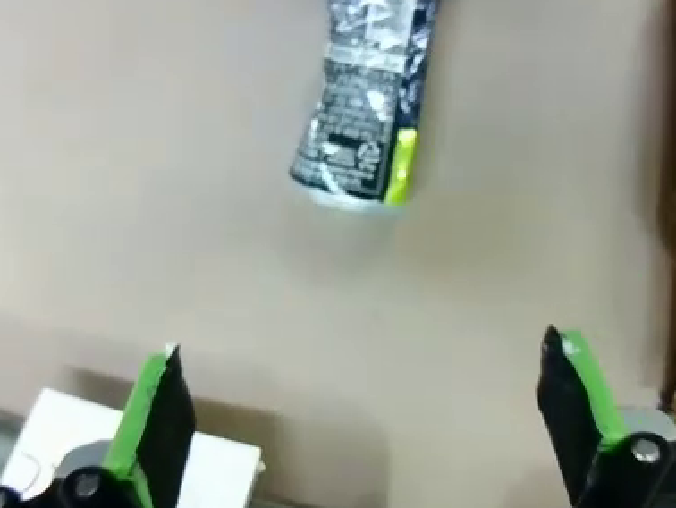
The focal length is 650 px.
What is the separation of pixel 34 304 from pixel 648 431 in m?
0.310

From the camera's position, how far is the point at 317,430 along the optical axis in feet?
1.023

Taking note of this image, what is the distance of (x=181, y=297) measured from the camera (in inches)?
12.11

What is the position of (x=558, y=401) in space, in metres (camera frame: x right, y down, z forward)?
(0.046, 0.031, 0.129)

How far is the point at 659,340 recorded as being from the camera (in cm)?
25.4

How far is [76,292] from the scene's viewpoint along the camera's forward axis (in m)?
0.315

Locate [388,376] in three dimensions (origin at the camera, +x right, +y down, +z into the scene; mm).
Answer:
(23, 56, 295)

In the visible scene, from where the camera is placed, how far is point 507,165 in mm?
260

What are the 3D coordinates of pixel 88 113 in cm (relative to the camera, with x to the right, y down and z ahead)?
(-11.8, -6.5, 28.8)

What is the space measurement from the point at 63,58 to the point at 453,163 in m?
0.189

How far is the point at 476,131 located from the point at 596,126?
50 mm

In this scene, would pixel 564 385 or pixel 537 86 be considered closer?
pixel 564 385

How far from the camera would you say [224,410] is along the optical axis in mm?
324

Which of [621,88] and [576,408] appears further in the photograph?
[621,88]

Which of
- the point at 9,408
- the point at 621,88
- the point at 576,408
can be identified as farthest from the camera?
the point at 9,408

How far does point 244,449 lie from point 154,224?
11.3 cm

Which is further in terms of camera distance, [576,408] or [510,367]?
[510,367]

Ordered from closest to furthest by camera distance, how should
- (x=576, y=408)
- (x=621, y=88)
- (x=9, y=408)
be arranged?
1. (x=576, y=408)
2. (x=621, y=88)
3. (x=9, y=408)

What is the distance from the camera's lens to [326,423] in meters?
0.310

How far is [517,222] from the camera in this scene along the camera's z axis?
26.3cm

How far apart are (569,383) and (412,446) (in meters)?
0.184

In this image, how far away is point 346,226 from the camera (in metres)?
0.286

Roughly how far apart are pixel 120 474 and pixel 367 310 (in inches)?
7.85
